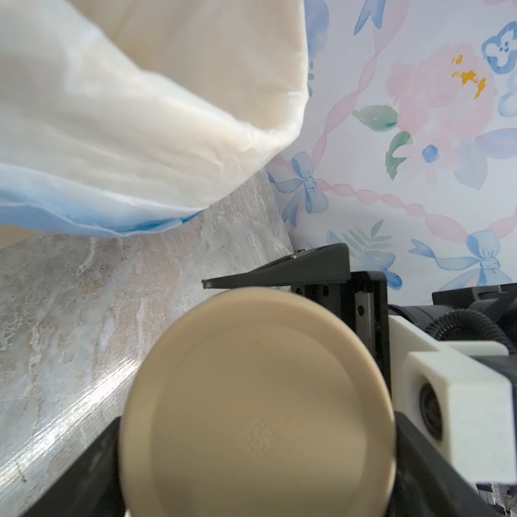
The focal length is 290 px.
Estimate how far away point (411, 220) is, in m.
0.617
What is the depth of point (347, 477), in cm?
8.1
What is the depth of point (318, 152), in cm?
65.7
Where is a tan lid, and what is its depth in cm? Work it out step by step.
Location: (257, 424)
Endpoints: (126, 402), (390, 402)
Apparent size = 390 - 126 = 264 px
True size ≈ 7.3 cm
Distance = focal length × true size / apparent size = 290 × 7.3 / 264 = 8.0 cm
